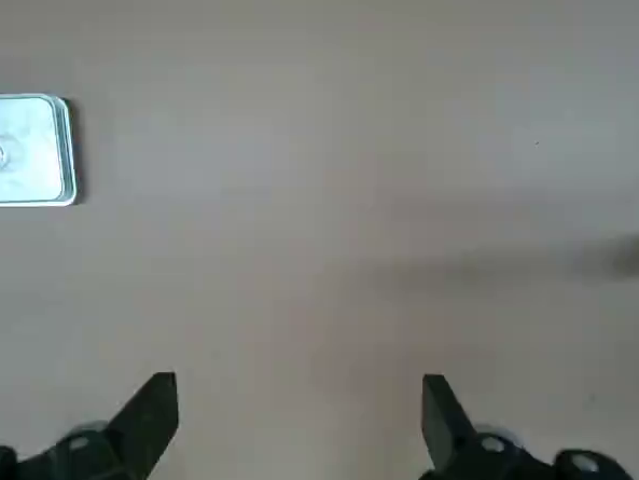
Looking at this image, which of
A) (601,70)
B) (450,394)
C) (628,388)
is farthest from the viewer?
(628,388)

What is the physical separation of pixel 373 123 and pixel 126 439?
537 millimetres

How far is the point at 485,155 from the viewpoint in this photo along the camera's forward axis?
584 millimetres

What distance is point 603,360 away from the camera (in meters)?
0.620

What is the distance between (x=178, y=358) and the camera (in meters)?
0.643

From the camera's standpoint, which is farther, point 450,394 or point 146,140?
point 146,140

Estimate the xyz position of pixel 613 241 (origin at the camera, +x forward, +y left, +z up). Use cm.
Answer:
(59.5, -42.6, -0.1)

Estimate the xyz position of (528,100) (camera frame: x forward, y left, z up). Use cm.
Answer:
(57.2, -28.9, 19.2)

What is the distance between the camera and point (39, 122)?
0.591m

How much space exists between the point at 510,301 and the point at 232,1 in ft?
1.897

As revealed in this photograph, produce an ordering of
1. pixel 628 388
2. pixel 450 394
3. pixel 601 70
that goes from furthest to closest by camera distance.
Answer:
pixel 628 388, pixel 601 70, pixel 450 394

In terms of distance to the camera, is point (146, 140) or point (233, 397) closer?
point (146, 140)

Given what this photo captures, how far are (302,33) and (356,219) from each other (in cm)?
26.5

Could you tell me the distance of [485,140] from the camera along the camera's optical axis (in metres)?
0.581

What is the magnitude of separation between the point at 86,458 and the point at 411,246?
0.548 m

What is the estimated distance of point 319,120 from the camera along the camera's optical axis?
586mm

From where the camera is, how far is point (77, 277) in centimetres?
63.1

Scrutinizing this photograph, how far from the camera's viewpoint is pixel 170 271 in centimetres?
62.4

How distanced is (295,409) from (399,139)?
435 mm

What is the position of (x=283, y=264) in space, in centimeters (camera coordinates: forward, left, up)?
(61.6, 5.2, -3.6)

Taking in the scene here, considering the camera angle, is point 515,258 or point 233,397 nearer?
point 515,258

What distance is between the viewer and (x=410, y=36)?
1.856 feet

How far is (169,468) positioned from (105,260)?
1.151ft
